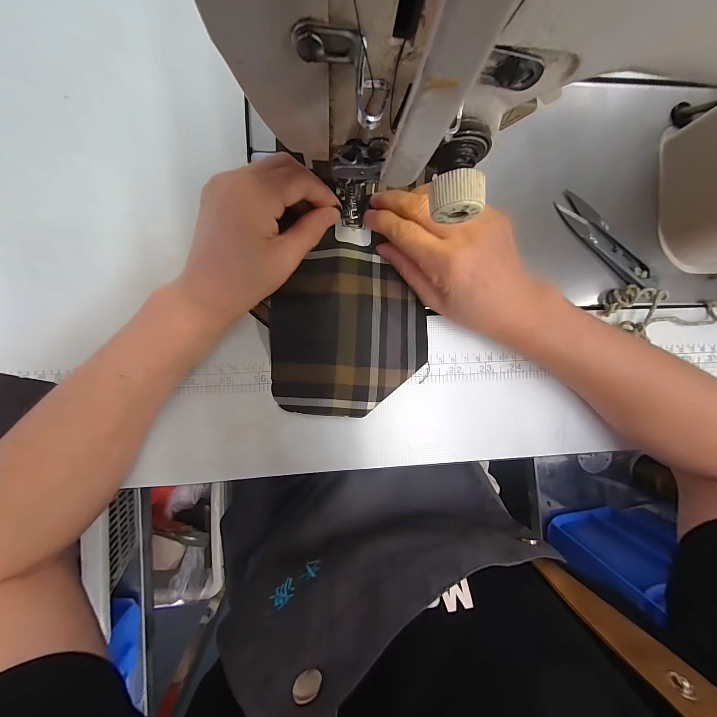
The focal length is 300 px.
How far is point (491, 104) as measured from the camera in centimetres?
9.7

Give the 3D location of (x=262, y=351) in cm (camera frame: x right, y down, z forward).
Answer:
(-7.2, -0.5, 22.6)

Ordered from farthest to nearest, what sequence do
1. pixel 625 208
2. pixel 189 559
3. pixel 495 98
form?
1. pixel 189 559
2. pixel 625 208
3. pixel 495 98

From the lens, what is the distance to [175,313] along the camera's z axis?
17.7 cm

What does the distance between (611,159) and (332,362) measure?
285 mm

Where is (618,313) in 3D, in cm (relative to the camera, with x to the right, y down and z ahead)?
(21.6, -3.8, 25.2)

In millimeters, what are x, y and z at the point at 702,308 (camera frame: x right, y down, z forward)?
(290, -42, 255)

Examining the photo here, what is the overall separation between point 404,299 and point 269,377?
0.119 m

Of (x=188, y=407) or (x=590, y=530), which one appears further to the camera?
(x=590, y=530)

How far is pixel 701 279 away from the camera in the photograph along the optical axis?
254 mm

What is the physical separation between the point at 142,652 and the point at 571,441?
2.159ft

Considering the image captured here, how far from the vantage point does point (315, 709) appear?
0.141 meters

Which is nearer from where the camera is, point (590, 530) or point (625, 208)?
point (625, 208)

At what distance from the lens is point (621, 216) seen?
0.253 m

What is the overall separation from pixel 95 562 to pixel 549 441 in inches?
17.98

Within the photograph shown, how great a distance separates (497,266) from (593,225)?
4.75 inches

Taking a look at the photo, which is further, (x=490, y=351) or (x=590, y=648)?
(x=490, y=351)

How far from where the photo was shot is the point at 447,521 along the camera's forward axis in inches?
9.92

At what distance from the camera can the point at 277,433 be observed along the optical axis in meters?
0.226

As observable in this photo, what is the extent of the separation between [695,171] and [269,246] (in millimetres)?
316

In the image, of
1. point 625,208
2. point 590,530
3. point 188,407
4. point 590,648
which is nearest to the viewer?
point 590,648

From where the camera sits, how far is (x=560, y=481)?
52.4 cm

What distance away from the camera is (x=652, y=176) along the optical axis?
0.811 ft
